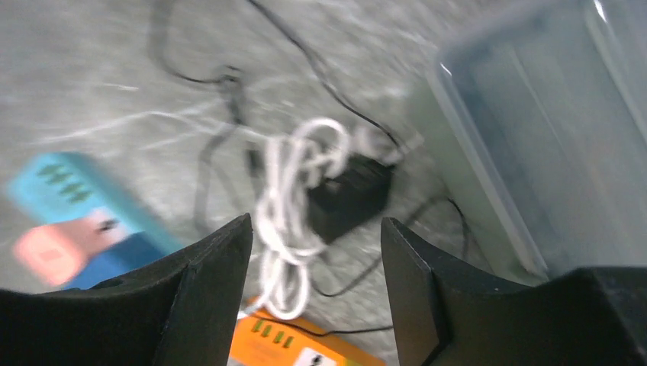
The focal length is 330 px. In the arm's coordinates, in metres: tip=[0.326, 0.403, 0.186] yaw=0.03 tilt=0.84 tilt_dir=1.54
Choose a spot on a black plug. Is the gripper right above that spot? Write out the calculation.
Black plug: at (349, 198)
Where the gripper would land: (313, 200)
Gap right in the picture ~ 0.029 m
Gap up in the picture ~ 0.002 m
Picture right, in the arm's axes = (cos(yaw), sin(yaw)) = (cos(0.03), sin(0.03)) = (1.000, 0.030)
Picture up, in the arm's axes = (-sin(yaw), cos(yaw)) = (-0.030, 1.000)
Move = gap right * picture right + gap up * picture up = 0.029 * (1.000, 0.030) + 0.002 * (-0.030, 1.000) = (0.029, 0.003) m
New position = tip + move = (0.326, 0.403) + (0.029, 0.003) = (0.355, 0.406) m
Length of the move = sqrt(0.029**2 + 0.003**2) = 0.029 m
Lined up (within 0.02 m)? 0.029 >= 0.02, so no
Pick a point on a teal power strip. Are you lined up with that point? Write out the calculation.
Teal power strip: at (61, 188)
Where the gripper would land: (313, 200)
Gap right in the picture ~ -0.208 m
Gap up in the picture ~ 0.010 m
Picture right, in the arm's axes = (cos(yaw), sin(yaw)) = (cos(0.03), sin(0.03)) = (1.000, 0.030)
Picture up, in the arm's axes = (-sin(yaw), cos(yaw)) = (-0.030, 1.000)
Move = gap right * picture right + gap up * picture up = -0.208 * (1.000, 0.030) + 0.010 * (-0.030, 1.000) = (-0.208, 0.004) m
New position = tip + move = (0.326, 0.403) + (-0.208, 0.004) = (0.118, 0.407) m
Length of the move = sqrt((-0.208)**2 + 0.004**2) = 0.208 m
Lined up (within 0.02 m)? 0.208 >= 0.02, so no
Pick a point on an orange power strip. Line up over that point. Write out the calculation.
Orange power strip: at (268, 343)
Where the gripper would land: (313, 200)
Gap right in the picture ~ -0.040 m
Gap up in the picture ~ -0.130 m
Picture right, in the arm's axes = (cos(yaw), sin(yaw)) = (cos(0.03), sin(0.03)) = (1.000, 0.030)
Picture up, in the arm's axes = (-sin(yaw), cos(yaw)) = (-0.030, 1.000)
Move = gap right * picture right + gap up * picture up = -0.040 * (1.000, 0.030) + (-0.130) * (-0.030, 1.000) = (-0.036, -0.131) m
New position = tip + move = (0.326, 0.403) + (-0.036, -0.131) = (0.290, 0.272) m
Length of the move = sqrt((-0.036)**2 + (-0.131)**2) = 0.136 m
Already lined up (within 0.02 m)? 0.136 >= 0.02, so no
